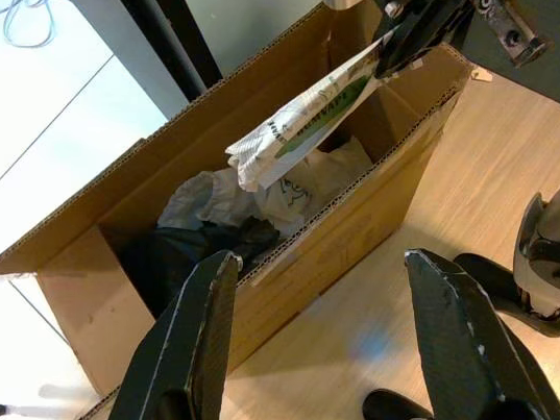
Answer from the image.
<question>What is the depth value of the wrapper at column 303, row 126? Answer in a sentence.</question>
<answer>The camera sees the wrapper at column 303, row 126 at a depth of 26 centimetres.</answer>
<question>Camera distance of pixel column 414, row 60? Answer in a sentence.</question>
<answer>Seen from the camera, pixel column 414, row 60 lies at a depth of 28 centimetres.</answer>
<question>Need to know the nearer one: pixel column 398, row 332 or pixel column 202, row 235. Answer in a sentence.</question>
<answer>Of pixel column 398, row 332 and pixel column 202, row 235, nearest the camera position is pixel column 202, row 235.</answer>
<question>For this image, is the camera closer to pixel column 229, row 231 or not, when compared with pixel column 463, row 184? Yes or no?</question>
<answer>Yes.</answer>
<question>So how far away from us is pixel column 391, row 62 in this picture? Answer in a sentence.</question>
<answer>The distance from the camera to pixel column 391, row 62 is 24 centimetres.</answer>
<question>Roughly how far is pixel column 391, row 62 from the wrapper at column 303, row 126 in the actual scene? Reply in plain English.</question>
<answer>Straight-line distance, pixel column 391, row 62 to the wrapper at column 303, row 126: 6 centimetres.</answer>
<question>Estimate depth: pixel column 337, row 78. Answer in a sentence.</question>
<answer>From where the picture was taken, pixel column 337, row 78 is about 24 centimetres away.</answer>
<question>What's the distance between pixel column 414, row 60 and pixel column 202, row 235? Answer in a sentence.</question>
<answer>The straight-line distance between pixel column 414, row 60 and pixel column 202, row 235 is 32 centimetres.</answer>
